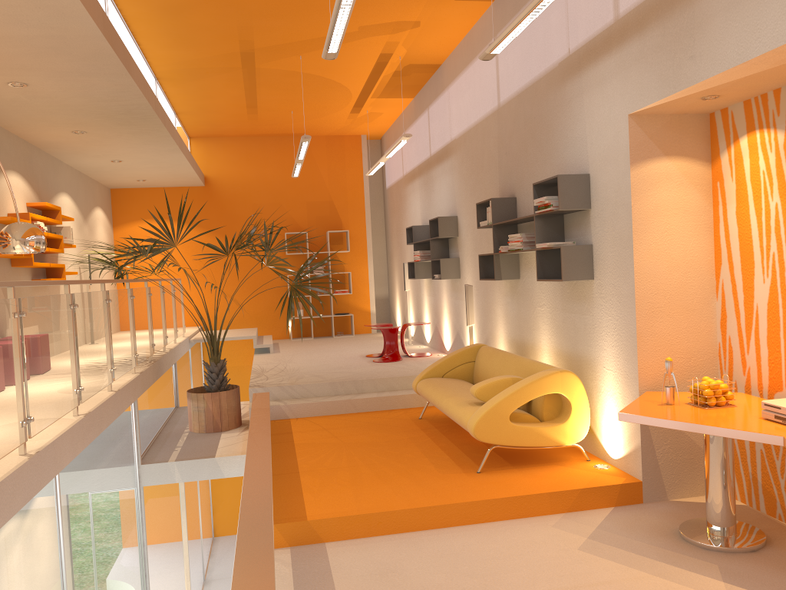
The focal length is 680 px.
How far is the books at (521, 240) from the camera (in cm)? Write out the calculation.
Edges: (507, 240), (535, 238)
Actual size ~ 23.9 cm
Size in pixels = sqrt((535 - 507)**2 + (240 - 238)**2) = 28 px
Depth = focal length * actual size / size in pixels = 680 * 23.9 / 28 = 580.4 cm
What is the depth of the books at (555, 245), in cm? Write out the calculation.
Edges: (535, 246), (574, 243)
Actual size ~ 30.1 cm
Size in pixels = sqrt((574 - 535)**2 + (246 - 243)**2) = 39 px
Depth = focal length * actual size / size in pixels = 680 * 30.1 / 39 = 524.8 cm
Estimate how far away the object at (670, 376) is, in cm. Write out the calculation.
Edges: (670, 357), (670, 404)
Actual size ~ 28.6 cm
Size in pixels = 404 - 357 = 47 px
Depth = focal length * actual size / size in pixels = 680 * 28.6 / 47 = 413.8 cm
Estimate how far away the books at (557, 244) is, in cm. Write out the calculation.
Edges: (535, 246), (574, 243)
Actual size ~ 30.6 cm
Size in pixels = sqrt((574 - 535)**2 + (246 - 243)**2) = 39 px
Depth = focal length * actual size / size in pixels = 680 * 30.6 / 39 = 533.5 cm
